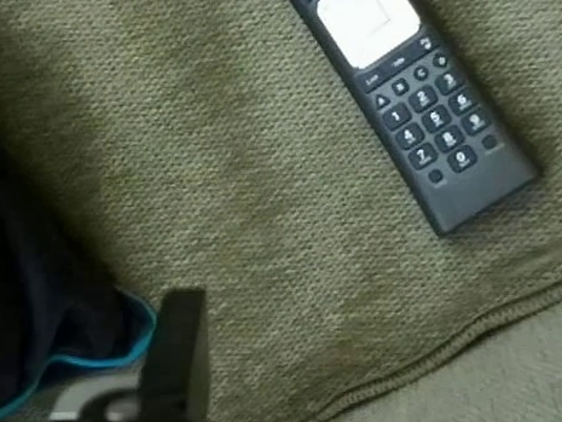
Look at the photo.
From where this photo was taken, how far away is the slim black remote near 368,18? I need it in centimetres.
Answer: 36 centimeters from the camera.
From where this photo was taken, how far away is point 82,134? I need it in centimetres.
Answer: 41 centimeters from the camera.
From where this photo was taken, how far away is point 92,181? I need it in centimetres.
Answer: 41 centimeters from the camera.
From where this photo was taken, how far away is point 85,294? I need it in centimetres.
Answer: 38 centimeters from the camera.
